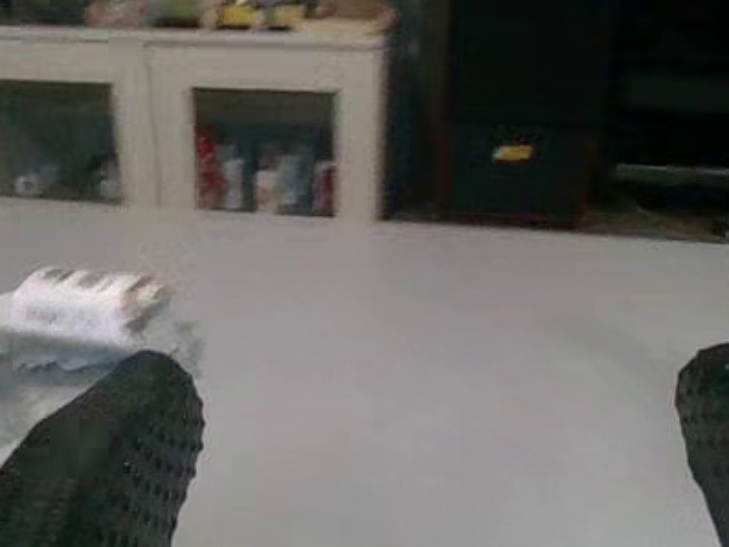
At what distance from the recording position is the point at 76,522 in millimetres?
64

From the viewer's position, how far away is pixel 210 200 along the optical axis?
1275 millimetres

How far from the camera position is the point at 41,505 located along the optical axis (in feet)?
0.209

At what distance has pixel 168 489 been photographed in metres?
0.088

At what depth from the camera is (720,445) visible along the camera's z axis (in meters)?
0.090

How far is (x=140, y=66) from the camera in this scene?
1.184 m

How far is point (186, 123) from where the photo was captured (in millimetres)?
1203

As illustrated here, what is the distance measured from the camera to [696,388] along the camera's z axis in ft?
0.322

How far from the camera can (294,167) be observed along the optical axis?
4.292ft
